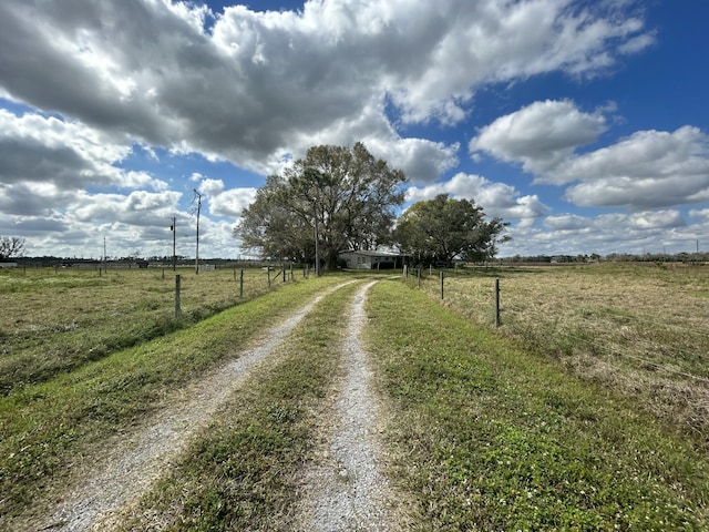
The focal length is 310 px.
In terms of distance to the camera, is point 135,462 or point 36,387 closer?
point 135,462

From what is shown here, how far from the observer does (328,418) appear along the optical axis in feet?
14.9

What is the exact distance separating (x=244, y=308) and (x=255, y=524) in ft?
36.4

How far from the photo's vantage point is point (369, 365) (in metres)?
6.70

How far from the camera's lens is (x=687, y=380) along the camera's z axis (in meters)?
5.59

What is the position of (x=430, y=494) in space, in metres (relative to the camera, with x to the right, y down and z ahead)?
(0.74, 2.23, 3.07)

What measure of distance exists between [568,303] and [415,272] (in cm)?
2364

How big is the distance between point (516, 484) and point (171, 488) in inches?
135

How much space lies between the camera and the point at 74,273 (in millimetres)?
40188

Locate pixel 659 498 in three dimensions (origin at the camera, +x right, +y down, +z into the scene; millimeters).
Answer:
(3001, 2282, 3094)

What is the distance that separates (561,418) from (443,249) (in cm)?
4941

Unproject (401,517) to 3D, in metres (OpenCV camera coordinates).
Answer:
(0.42, 2.25, 2.83)

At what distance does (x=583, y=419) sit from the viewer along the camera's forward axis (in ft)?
15.2

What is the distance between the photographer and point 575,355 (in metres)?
7.18

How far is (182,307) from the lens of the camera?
1299 cm

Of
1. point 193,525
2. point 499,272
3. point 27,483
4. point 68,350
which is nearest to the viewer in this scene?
point 193,525

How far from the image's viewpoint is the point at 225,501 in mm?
2932

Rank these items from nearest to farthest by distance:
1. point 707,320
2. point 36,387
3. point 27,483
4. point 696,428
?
point 27,483, point 696,428, point 36,387, point 707,320

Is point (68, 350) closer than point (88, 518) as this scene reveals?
No

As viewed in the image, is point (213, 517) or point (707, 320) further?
point (707, 320)

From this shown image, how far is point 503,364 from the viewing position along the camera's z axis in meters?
6.88

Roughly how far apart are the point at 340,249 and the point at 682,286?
35512mm

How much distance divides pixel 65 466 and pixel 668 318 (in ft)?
51.3
